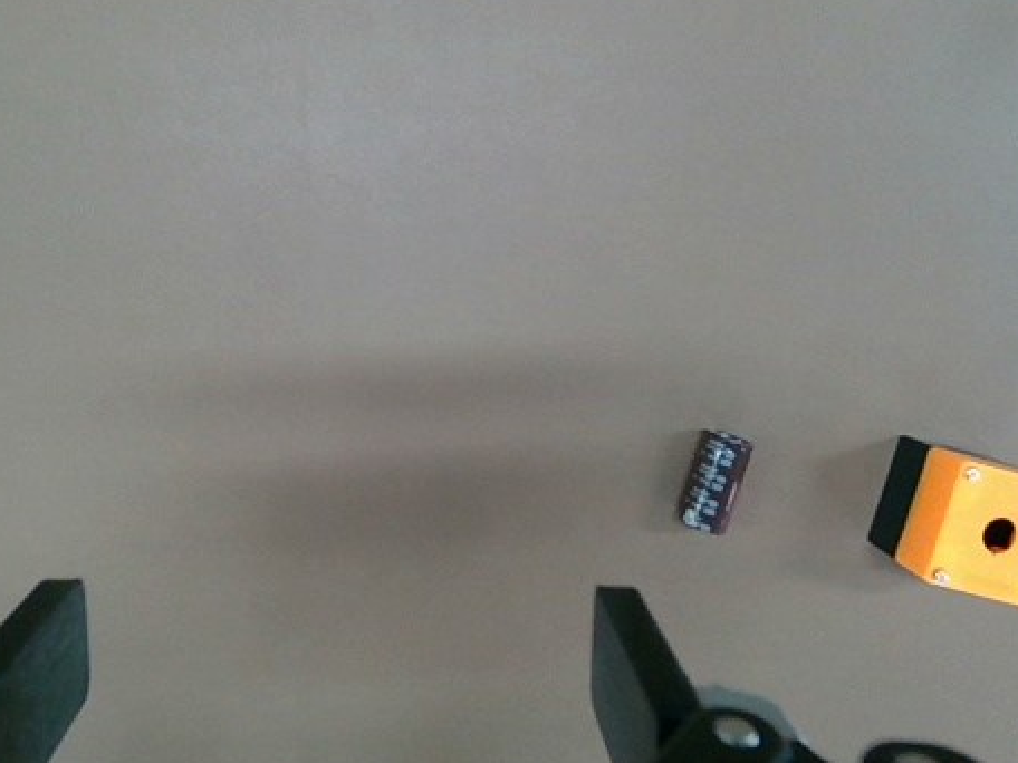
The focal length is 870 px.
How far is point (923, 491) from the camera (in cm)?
53.5
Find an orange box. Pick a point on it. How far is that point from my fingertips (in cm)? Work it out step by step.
Where the fingertips would meet: pixel (348, 607), depth ≈ 16.4 cm
Orange box: pixel (963, 518), depth ≈ 51.2 cm
Forward = object depth − fingertip depth = 51.2 − 16.4 = 34.8 cm
Right of the fingertips ≈ 34.4 cm
Down from the fingertips ≈ 7.5 cm
Total distance = √(forward² + right² + down²) = √(34.8² + 34.4² + 7.5²) = 49.5 cm
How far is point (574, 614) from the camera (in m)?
0.573
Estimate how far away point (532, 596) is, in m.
0.571
